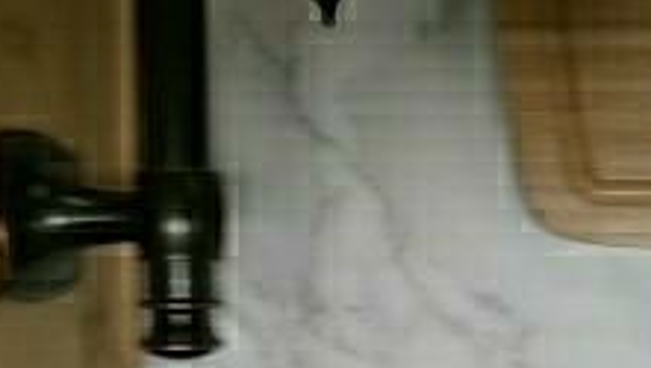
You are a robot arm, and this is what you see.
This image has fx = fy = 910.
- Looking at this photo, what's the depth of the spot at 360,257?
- Estimated at 0.354 m.
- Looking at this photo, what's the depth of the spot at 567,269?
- Estimated at 0.335 m.
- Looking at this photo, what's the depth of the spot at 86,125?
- Estimated at 0.328 m.
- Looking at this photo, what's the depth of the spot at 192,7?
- Estimated at 0.281 m.
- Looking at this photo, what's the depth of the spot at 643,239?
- Estimated at 0.316 m.
